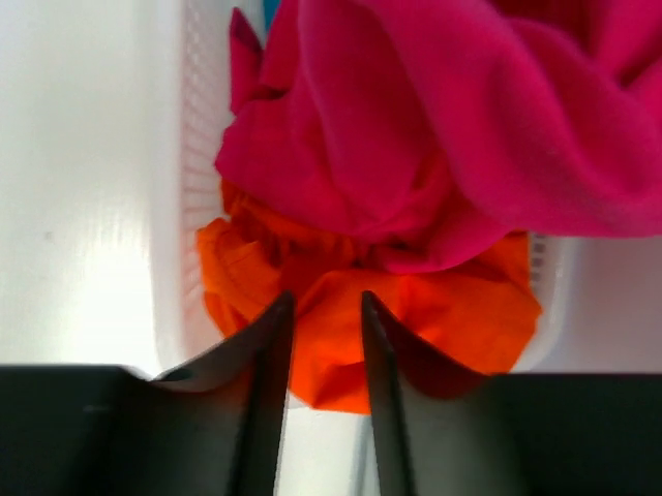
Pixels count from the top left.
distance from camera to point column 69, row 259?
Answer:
The camera is 26.5 cm from point column 69, row 259.
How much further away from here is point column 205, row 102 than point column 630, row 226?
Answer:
I'd say 11.4 cm.
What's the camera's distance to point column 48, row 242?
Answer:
It's about 26.0 cm away.
